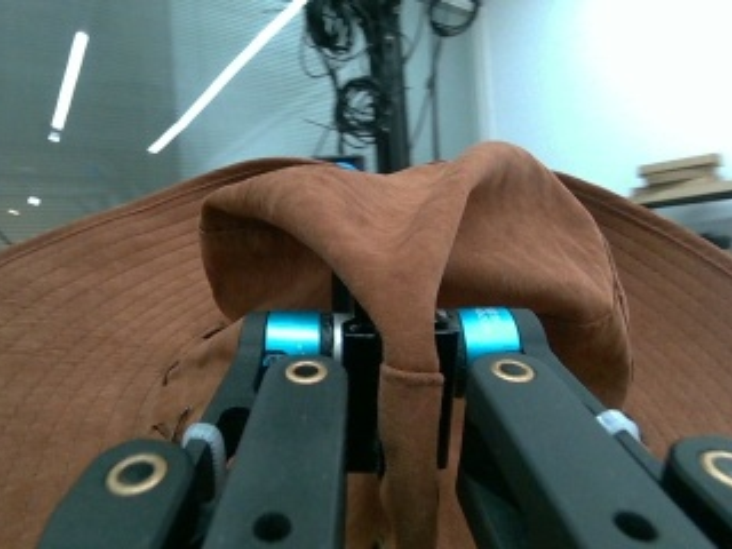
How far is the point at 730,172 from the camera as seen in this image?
2.747 meters

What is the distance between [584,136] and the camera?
3393mm

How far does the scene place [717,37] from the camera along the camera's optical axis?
2.747 meters

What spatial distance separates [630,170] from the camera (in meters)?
3.172

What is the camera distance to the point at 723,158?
9.075ft

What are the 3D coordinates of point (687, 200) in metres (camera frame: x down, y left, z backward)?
(-0.400, -1.715, -2.794)

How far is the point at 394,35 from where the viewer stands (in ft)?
4.836

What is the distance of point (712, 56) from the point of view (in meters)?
2.766

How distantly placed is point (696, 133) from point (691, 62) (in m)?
0.386

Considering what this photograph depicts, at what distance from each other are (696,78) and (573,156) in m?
0.797

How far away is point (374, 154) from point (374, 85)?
7.72 inches

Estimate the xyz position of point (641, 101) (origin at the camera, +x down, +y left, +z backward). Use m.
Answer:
(-1.027, -1.628, -3.071)

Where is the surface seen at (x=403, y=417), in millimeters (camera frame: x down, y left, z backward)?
(23, -6, -80)

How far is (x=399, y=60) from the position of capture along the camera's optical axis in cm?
147.1

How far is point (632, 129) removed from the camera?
313.7 cm
